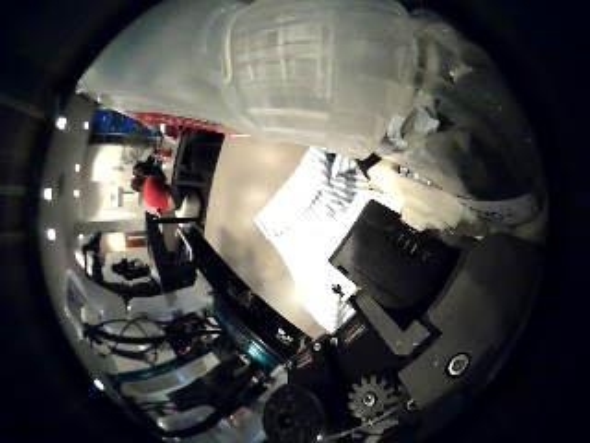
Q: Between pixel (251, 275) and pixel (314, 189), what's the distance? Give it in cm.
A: Straight line: 31.0 centimeters.
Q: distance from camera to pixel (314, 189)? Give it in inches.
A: Its depth is about 10.2 inches.
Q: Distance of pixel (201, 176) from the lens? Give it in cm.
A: The depth is 176.3 centimeters.
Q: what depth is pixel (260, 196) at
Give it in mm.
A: Around 357 millimeters.
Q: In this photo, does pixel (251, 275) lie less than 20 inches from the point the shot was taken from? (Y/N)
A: Y
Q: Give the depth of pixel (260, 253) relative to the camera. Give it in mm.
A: Looks like 367 millimeters.
